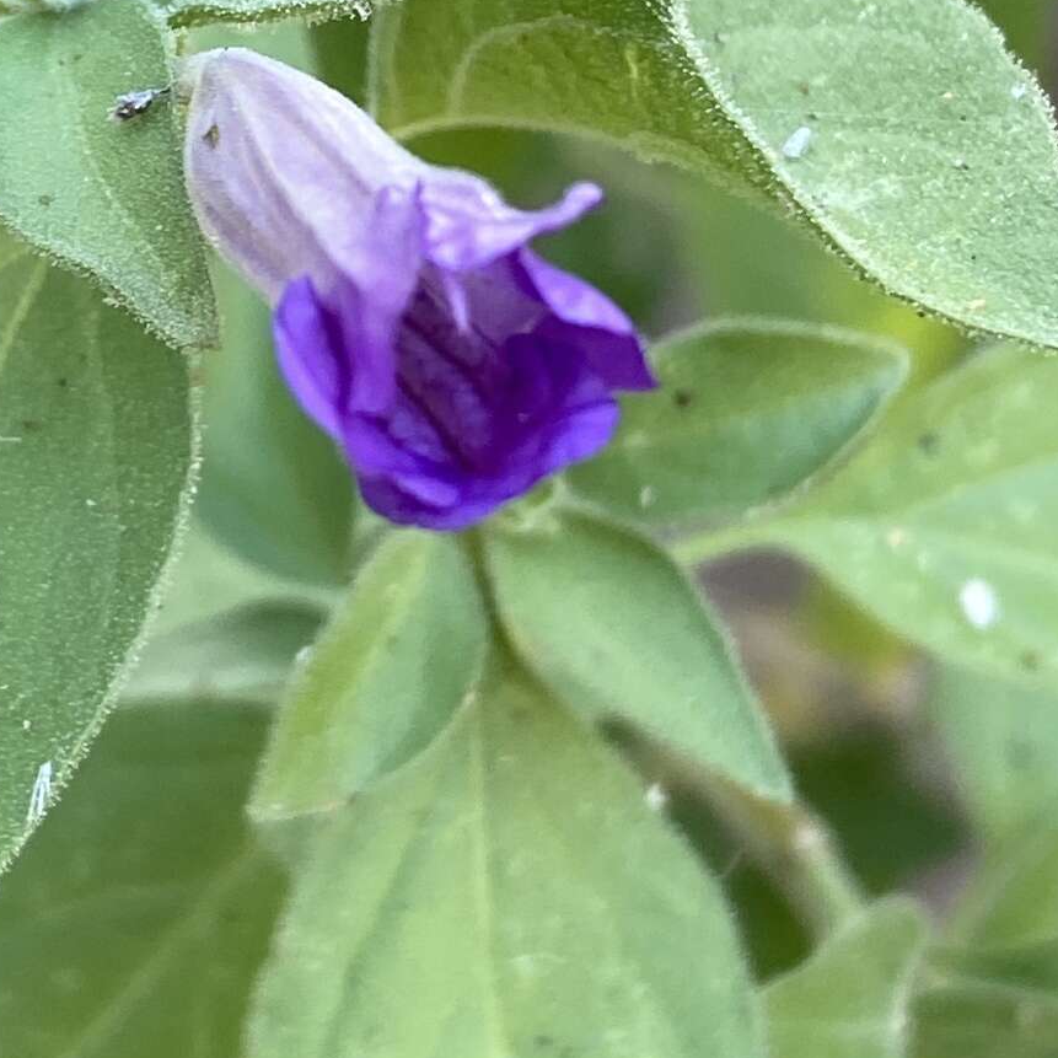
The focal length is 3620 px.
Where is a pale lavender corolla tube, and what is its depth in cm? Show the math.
Pixel: (402, 296)
Edge pixels: (191, 65), (563, 467)
Size in the image = sqrt((563 - 191)**2 + (467 - 65)**2) = 548 px
Physical size ~ 2.5 cm
Depth = focal length * physical size / size in the image = 3620 * 2.5 / 548 = 16.5 cm
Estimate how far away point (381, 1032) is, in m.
0.201
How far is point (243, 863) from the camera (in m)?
0.235
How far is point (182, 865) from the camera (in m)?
0.233
